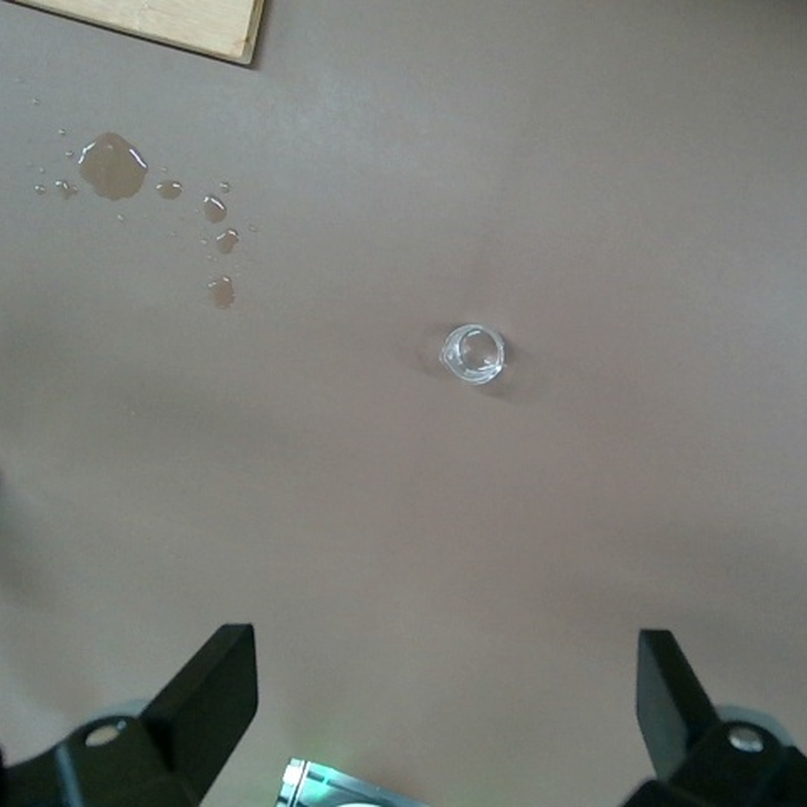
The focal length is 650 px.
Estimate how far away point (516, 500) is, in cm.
60.1
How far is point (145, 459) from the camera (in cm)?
62.8
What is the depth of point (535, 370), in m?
0.58
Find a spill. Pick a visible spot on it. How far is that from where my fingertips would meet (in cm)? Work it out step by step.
Where the fingertips would meet: at (452, 643), depth ~ 16.4 cm
Spill: at (111, 163), depth ~ 58.2 cm
Ahead = object depth - fingertip depth = 58.2 - 16.4 = 41.8 cm
Right of the fingertips ~ -33.5 cm
Down from the fingertips ~ -27.9 cm
Distance = sqrt(ahead**2 + right**2 + down**2) = sqrt(41.8**2 + (-33.5)**2 + (-27.9)**2) = 60.4 cm
